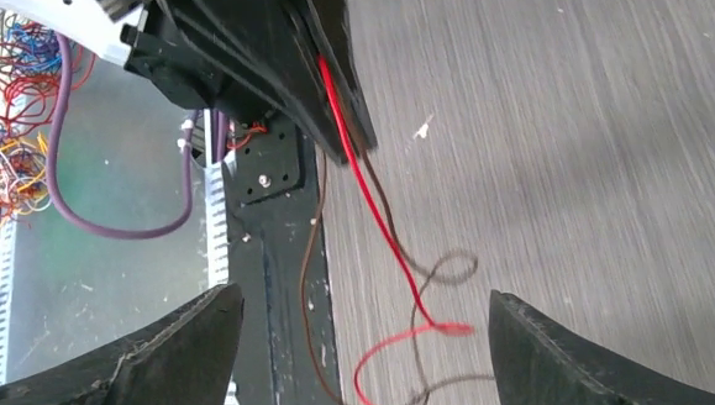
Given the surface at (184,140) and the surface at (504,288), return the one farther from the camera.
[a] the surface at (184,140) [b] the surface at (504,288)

a

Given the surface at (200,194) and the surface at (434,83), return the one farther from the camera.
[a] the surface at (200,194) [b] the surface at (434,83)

a

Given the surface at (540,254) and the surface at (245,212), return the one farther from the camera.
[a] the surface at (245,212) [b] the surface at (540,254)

a

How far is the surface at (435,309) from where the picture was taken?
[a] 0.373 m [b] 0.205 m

a

